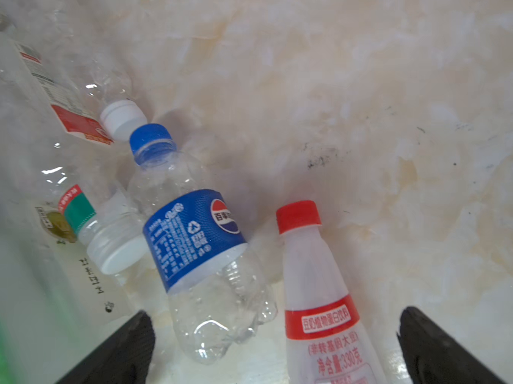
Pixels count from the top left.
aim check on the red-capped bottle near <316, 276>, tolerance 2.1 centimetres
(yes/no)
no
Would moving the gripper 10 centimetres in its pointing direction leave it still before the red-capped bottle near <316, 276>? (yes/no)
no
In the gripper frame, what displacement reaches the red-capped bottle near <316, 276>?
right: 2.7 centimetres, down: 3.5 centimetres, forward: 5.3 centimetres
